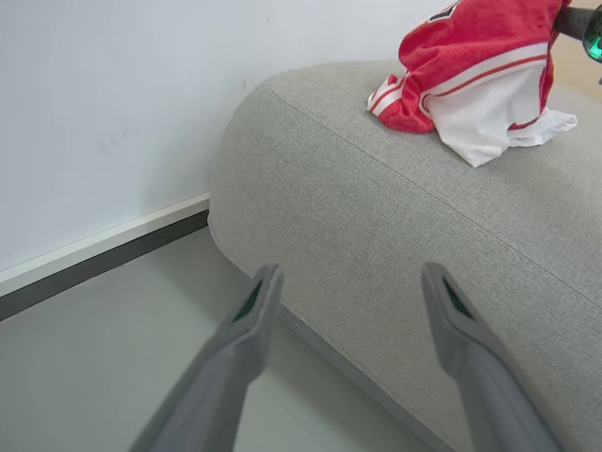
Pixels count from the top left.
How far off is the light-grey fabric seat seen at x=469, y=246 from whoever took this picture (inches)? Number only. 11.0
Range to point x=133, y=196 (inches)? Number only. 20.2
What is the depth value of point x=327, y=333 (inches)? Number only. 15.7
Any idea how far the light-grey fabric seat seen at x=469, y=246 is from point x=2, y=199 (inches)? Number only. 18.5
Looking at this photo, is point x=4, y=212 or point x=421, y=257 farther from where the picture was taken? point x=4, y=212
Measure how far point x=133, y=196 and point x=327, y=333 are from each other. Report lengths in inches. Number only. 13.2
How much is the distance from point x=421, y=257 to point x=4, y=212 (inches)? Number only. 17.3
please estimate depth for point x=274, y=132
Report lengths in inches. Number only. 14.4
